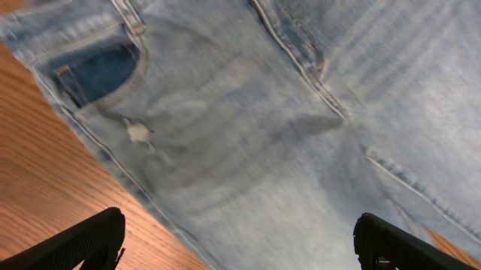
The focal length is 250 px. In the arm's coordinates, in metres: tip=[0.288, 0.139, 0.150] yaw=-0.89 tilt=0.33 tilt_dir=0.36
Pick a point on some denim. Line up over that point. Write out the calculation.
Denim: pixel (248, 172)
Spot straight below the gripper: (224, 146)
Offset right in the picture ≈ 0.026 m
Offset up in the picture ≈ -0.029 m
Picture right, in the arm's axes = (cos(yaw), sin(yaw)) = (cos(-0.89), sin(-0.89)) = (0.629, -0.777)
Picture up, in the arm's axes = (-sin(yaw), cos(yaw)) = (0.777, 0.629)
Move = offset right × picture right + offset up × picture up = 0.026 × (0.629, -0.777) + (-0.029) × (0.777, 0.629) = (-0.006, -0.038) m
Goal = tip + move = (0.288, 0.139) + (-0.006, -0.038) = (0.282, 0.101) m
Distance to move = √((-0.006)² + (-0.038)²) = 0.038 m
Lined up to begin with (within 0.02 m)? 0.038 ≥ 0.02, so no
